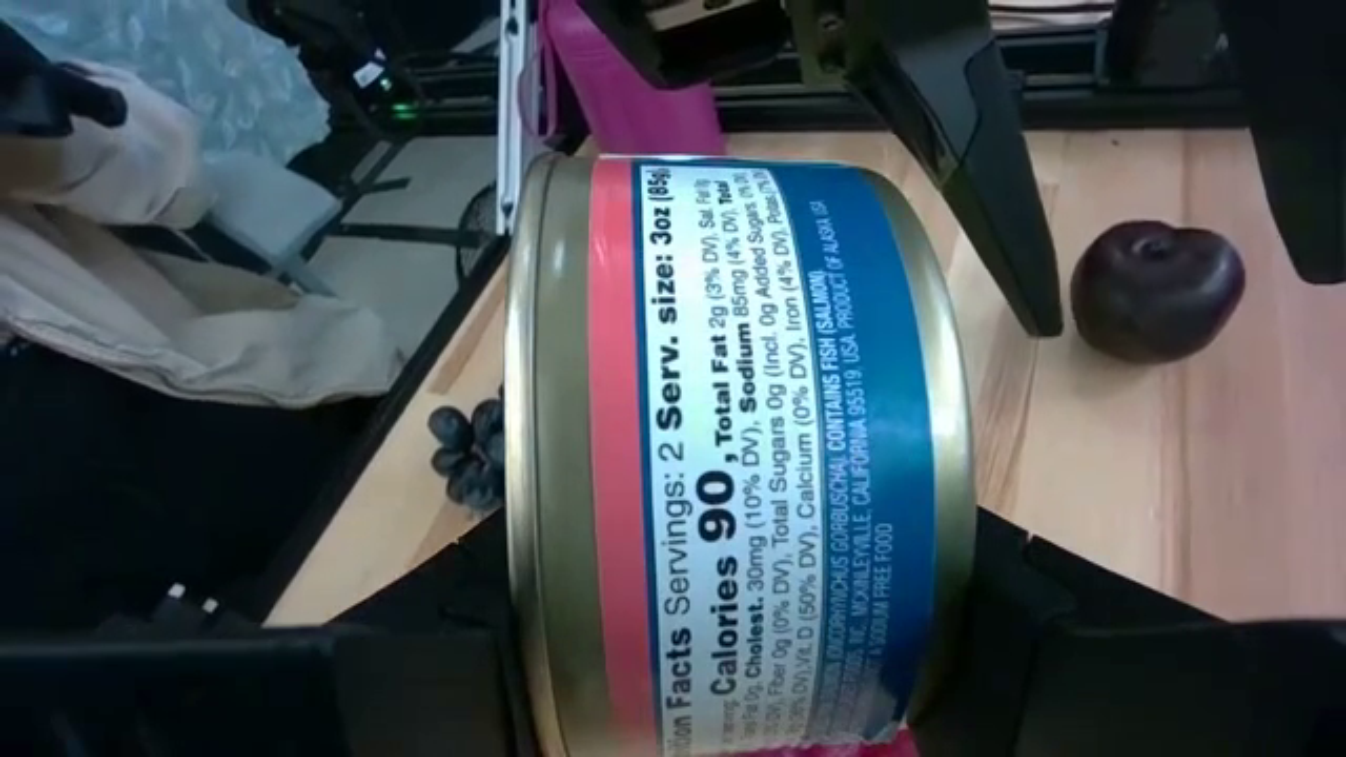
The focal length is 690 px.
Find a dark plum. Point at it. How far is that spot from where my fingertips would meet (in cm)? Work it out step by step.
Where the fingertips would meet: at (736, 489), depth ≈ 10.9 cm
Dark plum: at (1153, 289), depth ≈ 25.7 cm
Ahead = object depth - fingertip depth = 25.7 - 10.9 = 14.8 cm
Right of the fingertips ≈ 17.3 cm
Down from the fingertips ≈ -5.0 cm
Straight-line distance = sqrt(ahead^2 + right^2 + down^2) = sqrt(14.8^2 + 17.3^2 + (-5.0)^2) = 23.3 cm
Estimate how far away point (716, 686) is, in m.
0.064
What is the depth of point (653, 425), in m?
0.060
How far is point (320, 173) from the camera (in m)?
2.196
